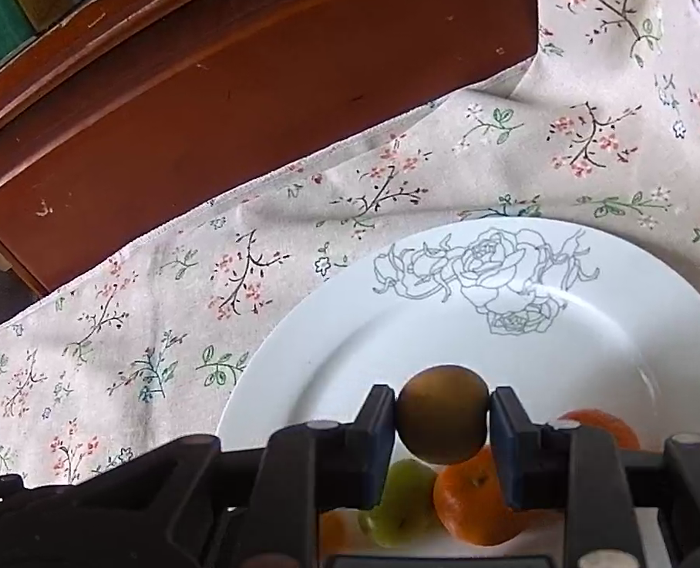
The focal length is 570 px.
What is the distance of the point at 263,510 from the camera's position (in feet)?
0.24

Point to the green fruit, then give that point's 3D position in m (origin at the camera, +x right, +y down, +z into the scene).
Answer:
(403, 498), at (0.016, 0.069, 0.175)

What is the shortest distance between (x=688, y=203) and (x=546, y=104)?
10.7 centimetres

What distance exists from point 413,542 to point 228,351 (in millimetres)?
146

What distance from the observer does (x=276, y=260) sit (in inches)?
12.04

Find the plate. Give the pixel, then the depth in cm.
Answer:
(600, 309), 20.1 cm

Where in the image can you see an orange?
(478, 505)

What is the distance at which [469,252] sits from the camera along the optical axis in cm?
24.3

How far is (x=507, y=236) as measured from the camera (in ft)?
0.78

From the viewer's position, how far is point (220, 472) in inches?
3.58

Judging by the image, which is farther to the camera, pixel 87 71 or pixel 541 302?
pixel 87 71

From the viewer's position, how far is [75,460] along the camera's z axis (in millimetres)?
286

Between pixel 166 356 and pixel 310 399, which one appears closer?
pixel 310 399

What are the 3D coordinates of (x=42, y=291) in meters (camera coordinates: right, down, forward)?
(-0.253, 0.008, 0.421)

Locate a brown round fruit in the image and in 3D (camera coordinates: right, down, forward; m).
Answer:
(443, 412), at (0.022, 0.031, 0.133)

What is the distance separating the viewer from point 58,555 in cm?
5.7

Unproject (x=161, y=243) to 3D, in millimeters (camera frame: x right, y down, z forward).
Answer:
(-125, -25, 366)

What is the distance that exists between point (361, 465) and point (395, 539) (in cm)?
9.0

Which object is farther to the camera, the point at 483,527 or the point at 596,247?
the point at 596,247

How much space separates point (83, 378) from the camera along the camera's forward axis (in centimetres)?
32.7

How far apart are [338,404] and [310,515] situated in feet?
0.53
